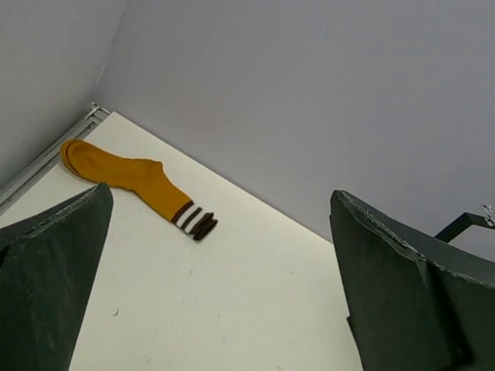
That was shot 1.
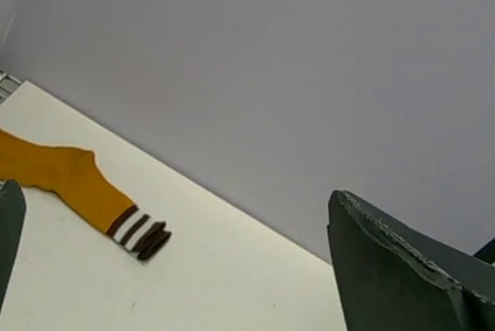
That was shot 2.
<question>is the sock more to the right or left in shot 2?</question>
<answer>left</answer>
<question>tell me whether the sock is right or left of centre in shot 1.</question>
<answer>left</answer>
